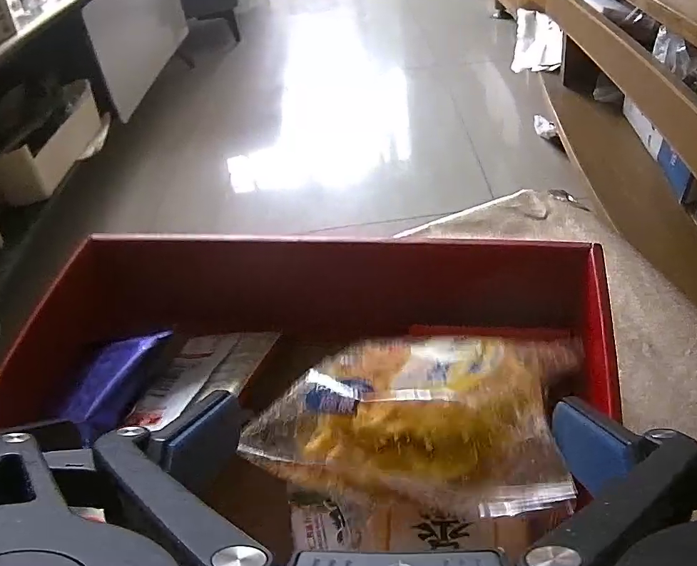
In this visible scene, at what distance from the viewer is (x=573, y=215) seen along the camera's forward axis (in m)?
0.32

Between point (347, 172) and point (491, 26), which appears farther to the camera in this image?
point (491, 26)

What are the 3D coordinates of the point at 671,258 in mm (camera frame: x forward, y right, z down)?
(477, 332, -25)

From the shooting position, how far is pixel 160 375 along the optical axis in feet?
0.80

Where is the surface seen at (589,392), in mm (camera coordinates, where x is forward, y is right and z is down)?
(188, 92, 43)

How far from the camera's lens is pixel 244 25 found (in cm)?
164.5

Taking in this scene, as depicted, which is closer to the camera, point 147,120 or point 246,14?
point 147,120

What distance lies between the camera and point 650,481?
0.226 feet

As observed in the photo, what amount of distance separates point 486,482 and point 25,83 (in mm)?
973

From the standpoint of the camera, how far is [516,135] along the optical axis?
0.90 m

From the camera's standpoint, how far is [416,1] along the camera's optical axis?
1587mm

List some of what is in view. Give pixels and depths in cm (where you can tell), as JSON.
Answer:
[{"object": "blue packet", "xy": [115, 377], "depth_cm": 22.0}, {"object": "yellow snack bag", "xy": [429, 411]}, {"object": "red box", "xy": [329, 268], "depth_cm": 24.9}]

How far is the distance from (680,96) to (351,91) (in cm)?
85.0

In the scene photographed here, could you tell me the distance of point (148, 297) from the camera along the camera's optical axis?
29.4 cm

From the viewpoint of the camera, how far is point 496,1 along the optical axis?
1346mm

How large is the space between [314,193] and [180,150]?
14.71 inches

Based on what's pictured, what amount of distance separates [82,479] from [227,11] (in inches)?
63.77

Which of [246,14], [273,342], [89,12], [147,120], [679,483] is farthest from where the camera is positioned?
[246,14]
